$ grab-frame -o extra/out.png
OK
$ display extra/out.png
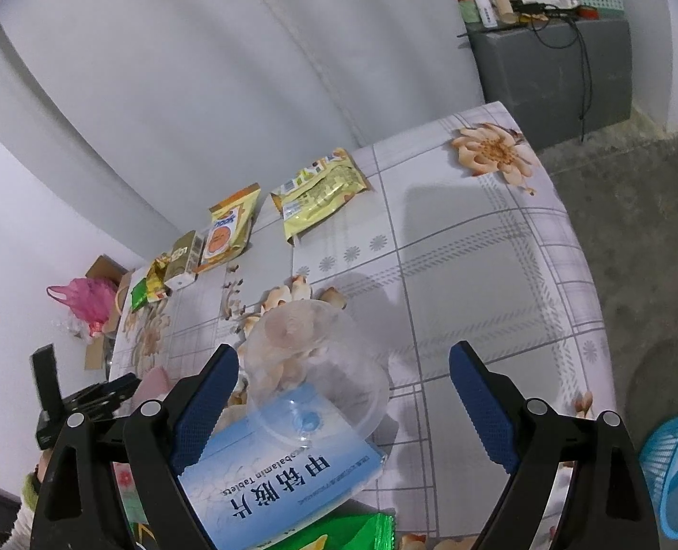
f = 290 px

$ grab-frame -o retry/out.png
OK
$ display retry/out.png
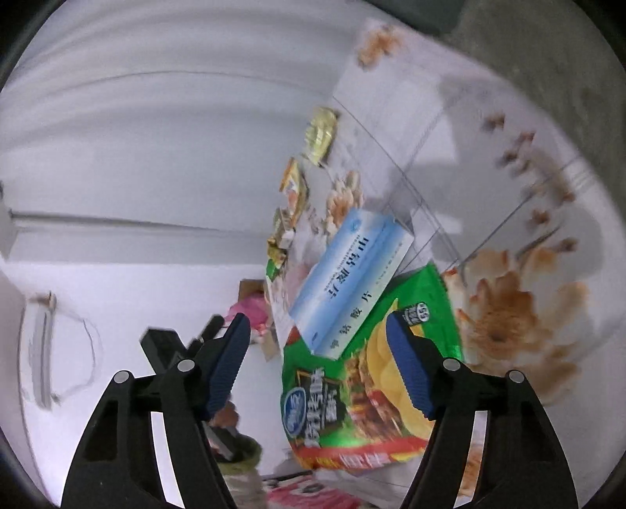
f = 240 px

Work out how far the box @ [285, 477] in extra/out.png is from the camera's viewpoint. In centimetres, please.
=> 11.9 centimetres
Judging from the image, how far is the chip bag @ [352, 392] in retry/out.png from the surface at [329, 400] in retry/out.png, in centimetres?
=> 2.7 centimetres
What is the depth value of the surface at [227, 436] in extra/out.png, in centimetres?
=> 14.0 centimetres
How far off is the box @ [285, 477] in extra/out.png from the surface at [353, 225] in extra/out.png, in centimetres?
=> 20.3 centimetres
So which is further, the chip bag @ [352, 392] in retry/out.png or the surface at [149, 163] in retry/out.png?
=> The surface at [149, 163] in retry/out.png
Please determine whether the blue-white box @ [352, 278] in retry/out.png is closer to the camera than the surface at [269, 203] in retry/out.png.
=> Yes
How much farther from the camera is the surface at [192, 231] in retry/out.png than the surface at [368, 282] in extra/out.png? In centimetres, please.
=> 92.0 centimetres
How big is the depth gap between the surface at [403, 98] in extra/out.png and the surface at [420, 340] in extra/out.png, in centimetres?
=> 51.1 centimetres
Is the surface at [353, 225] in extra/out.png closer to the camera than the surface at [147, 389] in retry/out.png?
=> No
